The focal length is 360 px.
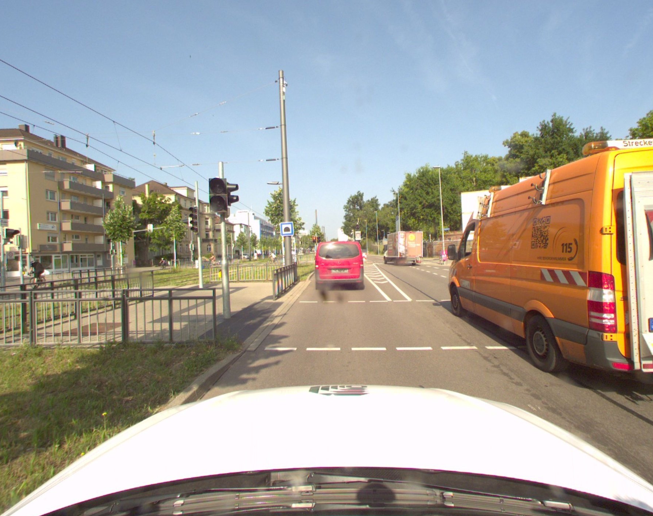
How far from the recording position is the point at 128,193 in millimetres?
62180

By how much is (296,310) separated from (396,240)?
23.9 m

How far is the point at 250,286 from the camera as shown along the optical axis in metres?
15.8

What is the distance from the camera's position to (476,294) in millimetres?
6540

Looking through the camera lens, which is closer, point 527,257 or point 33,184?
point 527,257

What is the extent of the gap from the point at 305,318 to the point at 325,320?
54cm

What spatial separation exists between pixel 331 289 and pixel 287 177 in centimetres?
599

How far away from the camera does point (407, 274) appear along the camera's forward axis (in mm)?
20451

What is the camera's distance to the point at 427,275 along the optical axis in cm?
1868

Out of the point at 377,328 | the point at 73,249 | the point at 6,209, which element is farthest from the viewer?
the point at 73,249

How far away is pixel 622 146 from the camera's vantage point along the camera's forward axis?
335 centimetres

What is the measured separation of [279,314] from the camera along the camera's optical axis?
8.52 metres

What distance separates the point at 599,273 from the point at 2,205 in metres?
58.2

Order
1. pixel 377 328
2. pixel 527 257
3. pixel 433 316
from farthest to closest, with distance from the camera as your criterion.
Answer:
pixel 433 316, pixel 377 328, pixel 527 257

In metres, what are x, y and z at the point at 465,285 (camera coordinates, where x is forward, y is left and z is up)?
(7.29, -2.89, -0.56)

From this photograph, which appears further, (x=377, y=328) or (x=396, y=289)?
(x=396, y=289)

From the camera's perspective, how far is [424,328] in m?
6.91

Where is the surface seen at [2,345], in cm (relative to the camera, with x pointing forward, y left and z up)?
(581, 514, -137)

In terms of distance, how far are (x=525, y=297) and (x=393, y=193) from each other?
6502 cm

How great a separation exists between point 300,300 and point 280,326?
3796mm

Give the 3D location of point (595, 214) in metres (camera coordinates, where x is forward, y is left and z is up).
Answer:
(3.46, -2.68, 0.43)

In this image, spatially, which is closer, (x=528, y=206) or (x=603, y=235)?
(x=603, y=235)

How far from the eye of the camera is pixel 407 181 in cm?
7004
